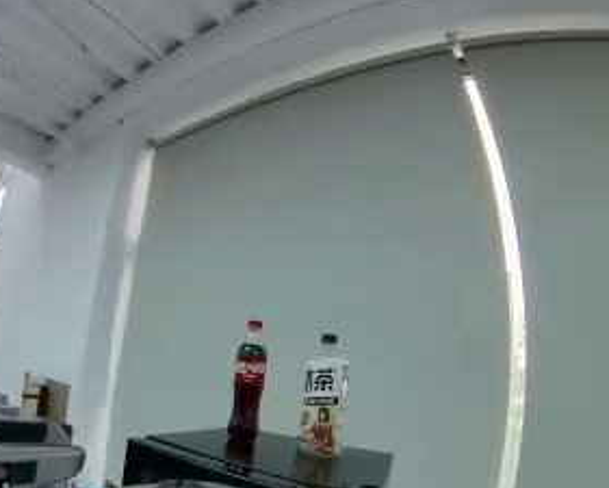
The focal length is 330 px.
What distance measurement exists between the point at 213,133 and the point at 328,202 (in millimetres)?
883

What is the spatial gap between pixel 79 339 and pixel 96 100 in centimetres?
175.6

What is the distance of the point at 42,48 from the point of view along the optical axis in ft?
5.113

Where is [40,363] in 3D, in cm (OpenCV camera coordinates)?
(-159.5, 68.6, 147.5)

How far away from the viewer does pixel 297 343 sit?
1.239 metres

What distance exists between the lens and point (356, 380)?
1.117 m

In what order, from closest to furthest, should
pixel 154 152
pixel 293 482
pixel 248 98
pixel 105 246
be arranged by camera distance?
1. pixel 293 482
2. pixel 105 246
3. pixel 248 98
4. pixel 154 152

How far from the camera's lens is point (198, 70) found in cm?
176.0

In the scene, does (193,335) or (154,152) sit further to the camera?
(154,152)

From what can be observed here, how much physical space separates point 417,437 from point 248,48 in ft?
6.101

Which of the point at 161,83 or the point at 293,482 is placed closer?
the point at 293,482

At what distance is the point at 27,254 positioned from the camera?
6.604 feet

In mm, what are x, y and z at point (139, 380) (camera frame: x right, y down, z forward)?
(-819, 690, 1430)

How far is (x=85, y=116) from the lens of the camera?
2.102 meters

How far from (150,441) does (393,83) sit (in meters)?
1.652

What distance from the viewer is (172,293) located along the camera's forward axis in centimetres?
155.8

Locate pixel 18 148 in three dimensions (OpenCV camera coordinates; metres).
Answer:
(-2.223, -0.948, 2.059)

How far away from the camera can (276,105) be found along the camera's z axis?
175.4 cm

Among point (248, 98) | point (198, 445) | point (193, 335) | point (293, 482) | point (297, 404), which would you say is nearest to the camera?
point (293, 482)

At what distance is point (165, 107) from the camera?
6.209 ft

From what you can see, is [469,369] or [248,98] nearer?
[469,369]

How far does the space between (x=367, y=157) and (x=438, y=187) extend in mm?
314

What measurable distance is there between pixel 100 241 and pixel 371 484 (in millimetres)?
1775
